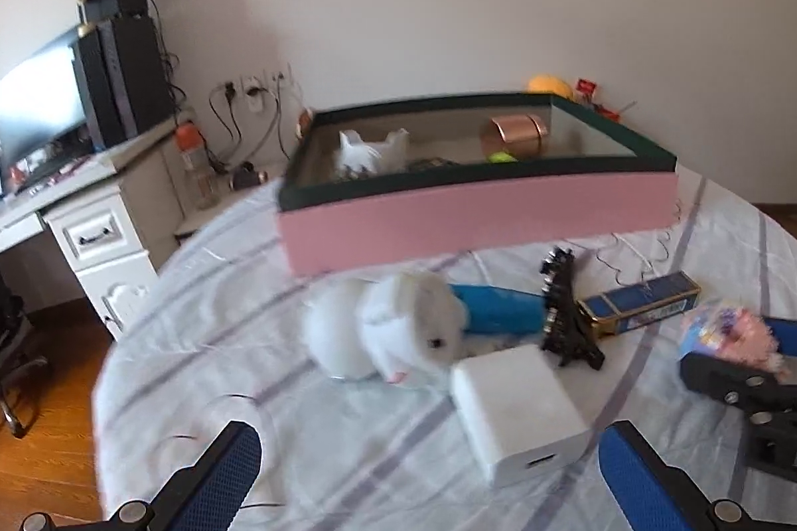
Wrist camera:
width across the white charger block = 40 millimetres
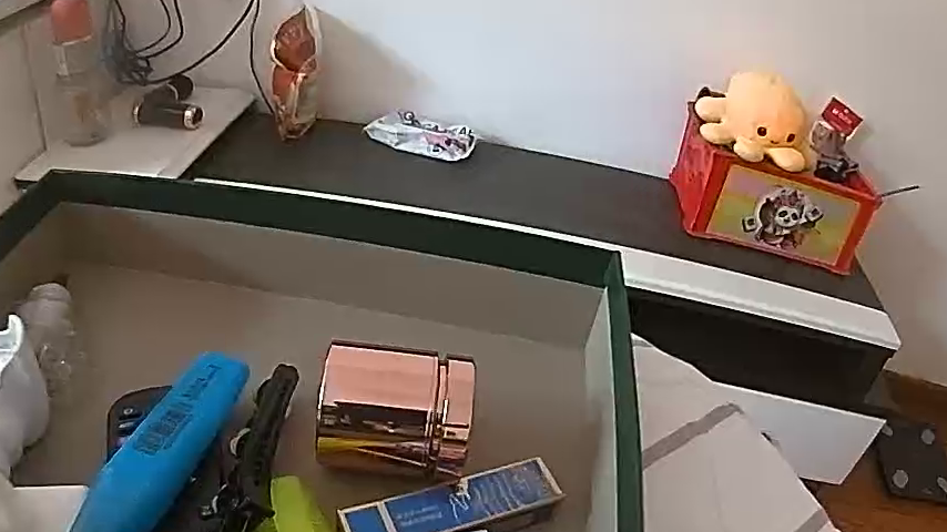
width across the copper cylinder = 51 millimetres
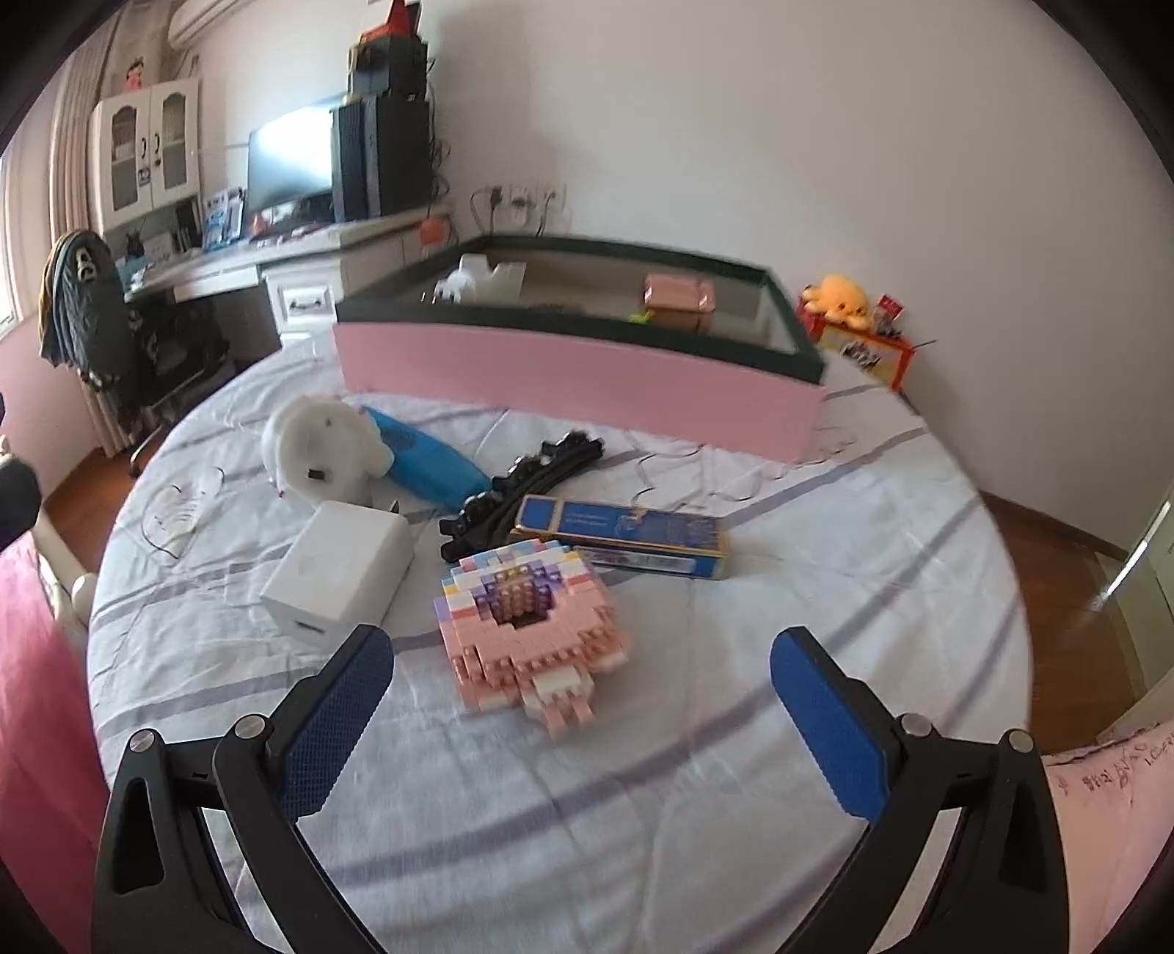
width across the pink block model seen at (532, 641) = 47 millimetres
